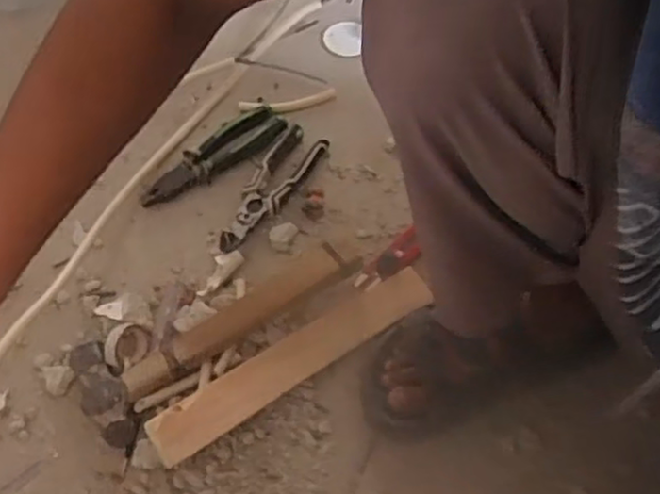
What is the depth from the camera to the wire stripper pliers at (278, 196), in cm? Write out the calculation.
Opposite edges: (218, 244), (329, 143)
Actual size parallel to the image plane ≈ 17.0 cm
Apparent size = √((329 - 218)² + (244 - 143)²) = 150 px
Focal length ≈ 700 px
Distance from the camera = focal length · actual size / apparent size = 700 · 17.0 / 150 = 79.3 cm
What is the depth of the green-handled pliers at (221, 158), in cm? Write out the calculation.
Opposite edges: (140, 201), (282, 117)
Actual size parallel to the image plane ≈ 19.3 cm
Apparent size = √((282 - 140)² + (201 - 117)²) = 165 px
Distance from the camera = focal length · actual size / apparent size = 700 · 19.3 / 165 = 81.9 cm
